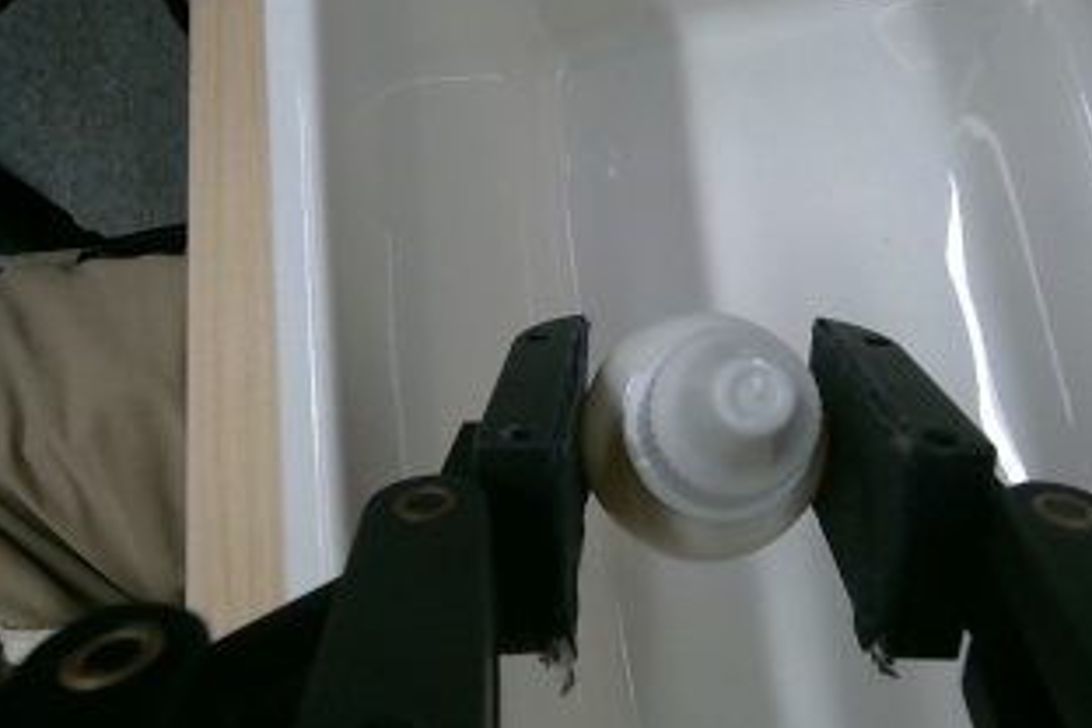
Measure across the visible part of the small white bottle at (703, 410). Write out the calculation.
Real size ≈ 2.8 cm
Edge pixels: (703, 313), (703, 561)
Apparent size = 561 − 313 = 248 px
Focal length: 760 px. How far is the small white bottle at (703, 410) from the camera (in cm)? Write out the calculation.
Distance = focal length × real size / apparent size = 760 × 2.8 / 248 = 8.6 cm
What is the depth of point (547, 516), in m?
0.074
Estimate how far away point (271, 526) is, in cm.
22.2
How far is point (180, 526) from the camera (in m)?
0.319
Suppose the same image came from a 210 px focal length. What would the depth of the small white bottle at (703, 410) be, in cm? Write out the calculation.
Distance = focal length × real size / apparent size = 210 × 2.8 / 248 = 2.4 cm
